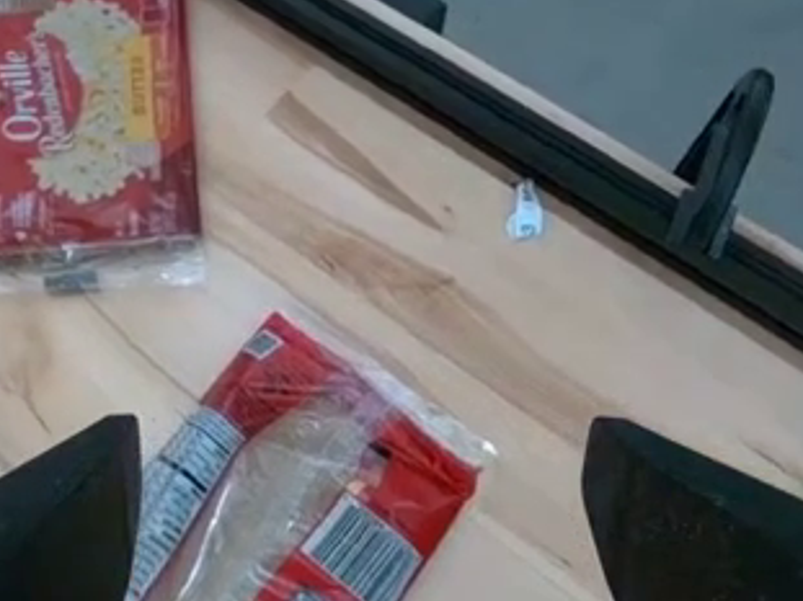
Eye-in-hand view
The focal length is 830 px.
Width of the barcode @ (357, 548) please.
Around 0.026 metres, I'd say.
